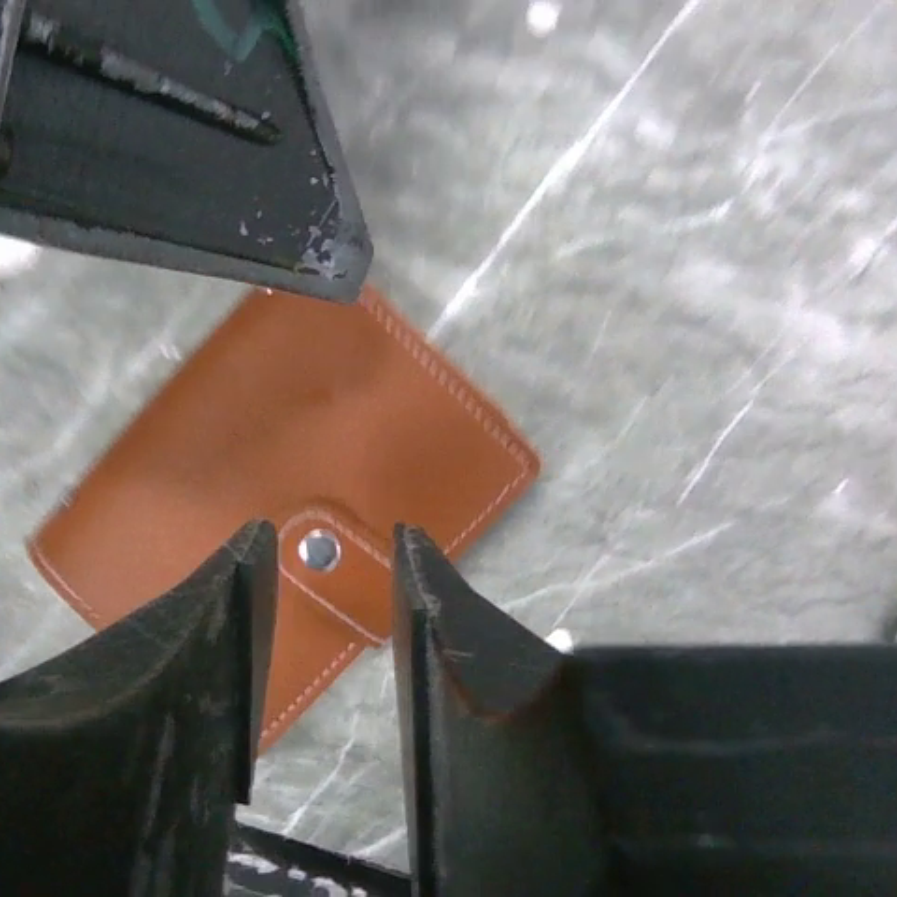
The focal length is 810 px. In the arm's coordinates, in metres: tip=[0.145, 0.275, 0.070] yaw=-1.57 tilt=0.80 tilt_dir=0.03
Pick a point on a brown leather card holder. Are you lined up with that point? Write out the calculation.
Brown leather card holder: at (296, 449)
Where the gripper would land, going straight down: (346, 510)
Offset right in the picture: about -0.012 m
Offset up in the picture: about 0.015 m
Picture right, in the arm's axes = (cos(yaw), sin(yaw)) = (cos(-1.57), sin(-1.57)) = (0.001, -1.000)
Picture up, in the arm's axes = (-sin(yaw), cos(yaw)) = (1.000, 0.001)
Move = offset right * picture right + offset up * picture up = -0.012 * (0.001, -1.000) + 0.015 * (1.000, 0.001) = (0.015, 0.012) m
Goal = tip + move = (0.145, 0.275) + (0.015, 0.012) = (0.160, 0.287) m
Distance to move = sqrt(0.015^2 + 0.012^2) = 0.019 m
Lined up (within 0.02 m)? 0.019 < 0.02, so yes
